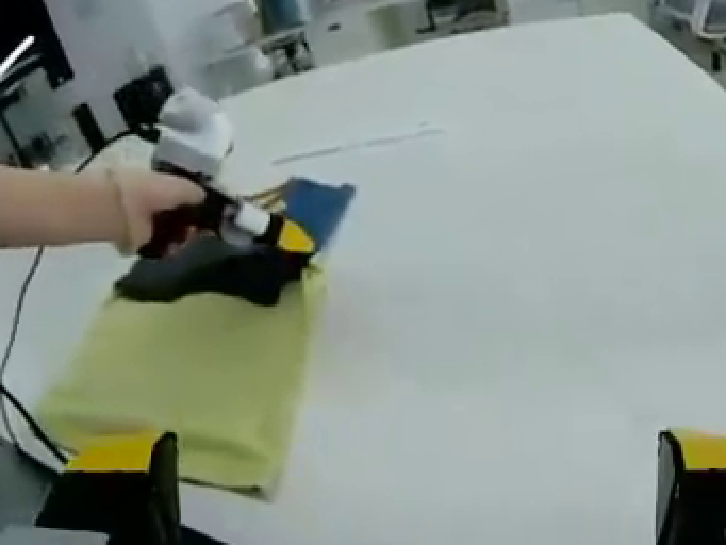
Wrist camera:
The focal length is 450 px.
Please tell me the depth of pixel <654, 446> as seen from the camera.

The camera's distance to pixel <654, 446> comes out to 21 centimetres.

Please tell me the depth of the yellow-green template at <201, 388> as seen from the camera.

The camera's distance to the yellow-green template at <201, 388> comes out to 39 centimetres.

Please tell me the depth of the garment at <201, 277> as seen from the camera.

The camera's distance to the garment at <201, 277> comes out to 52 centimetres.

Please tell me the depth of pixel <639, 90> as seen from the camera.

The camera's distance to pixel <639, 90> comes out to 54 centimetres.

Please tell me the depth of pixel <171, 426> as seen from the camera.

The camera's distance to pixel <171, 426> comes out to 36 centimetres.

Please tell me the depth of pixel <258, 409> as seen from the camera.

The camera's distance to pixel <258, 409> comes out to 35 centimetres.

depth from camera for pixel <279, 96>

The image puts pixel <279, 96> at a depth of 111 centimetres.

How far back from the lens is pixel <520, 150>?

The depth at pixel <520, 150> is 51 centimetres.

